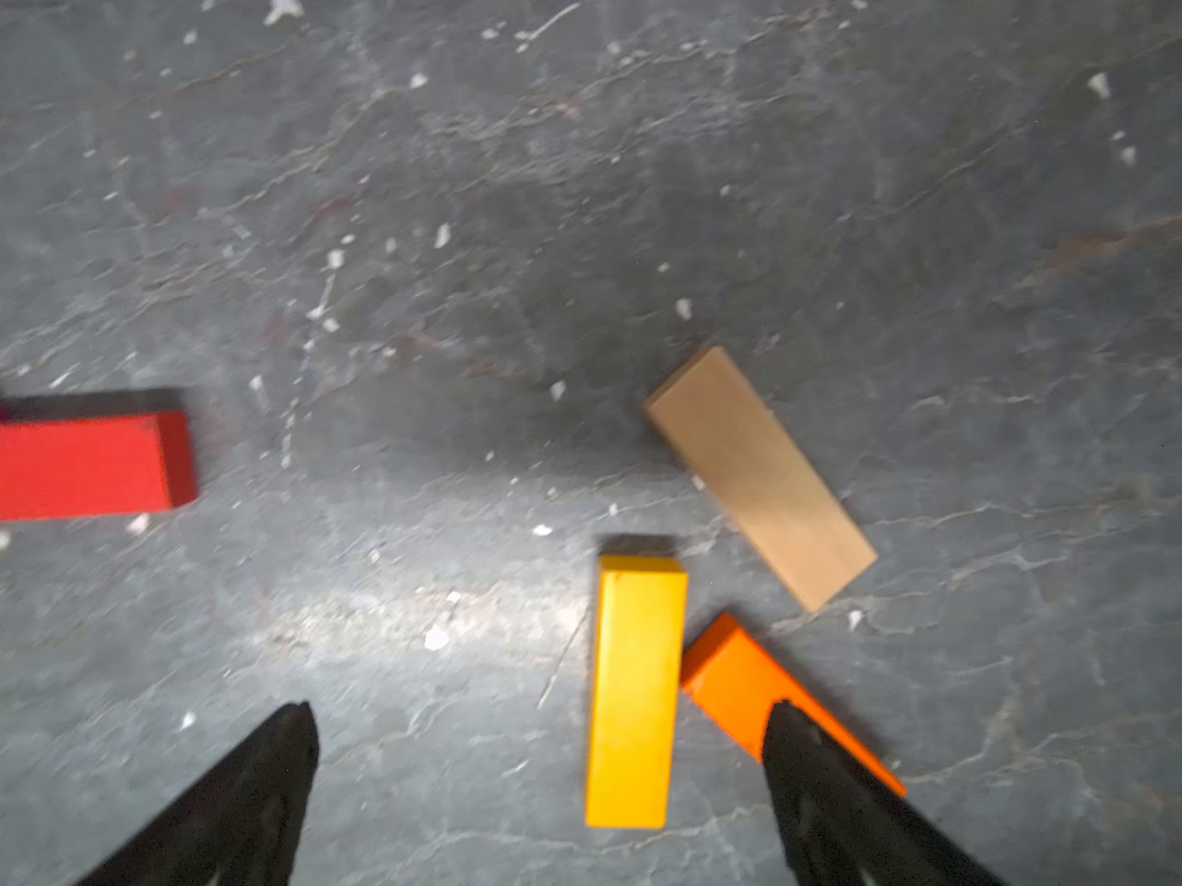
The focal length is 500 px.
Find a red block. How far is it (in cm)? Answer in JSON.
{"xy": [92, 466], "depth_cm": 15.9}
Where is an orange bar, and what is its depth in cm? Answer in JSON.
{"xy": [737, 681], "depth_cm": 17.7}
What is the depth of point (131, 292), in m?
0.167
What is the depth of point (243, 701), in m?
0.186
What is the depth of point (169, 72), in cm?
15.9
